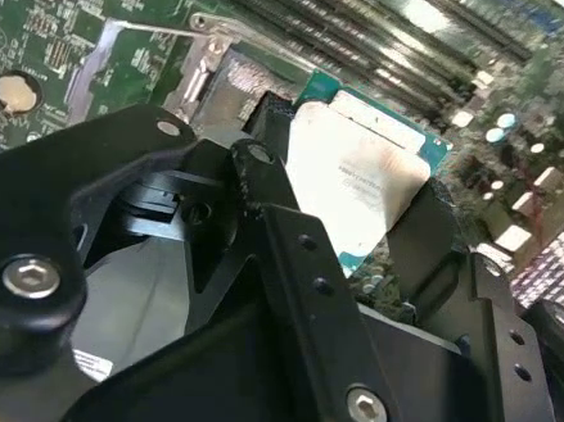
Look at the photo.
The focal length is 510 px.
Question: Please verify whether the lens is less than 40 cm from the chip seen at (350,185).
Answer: yes

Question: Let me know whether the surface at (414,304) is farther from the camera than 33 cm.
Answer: no

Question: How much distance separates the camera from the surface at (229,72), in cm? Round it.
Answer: 25 cm

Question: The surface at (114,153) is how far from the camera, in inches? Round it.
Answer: 4 in

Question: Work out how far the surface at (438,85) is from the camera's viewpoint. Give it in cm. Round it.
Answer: 25 cm

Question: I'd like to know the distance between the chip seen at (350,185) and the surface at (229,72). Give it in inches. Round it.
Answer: 5 in

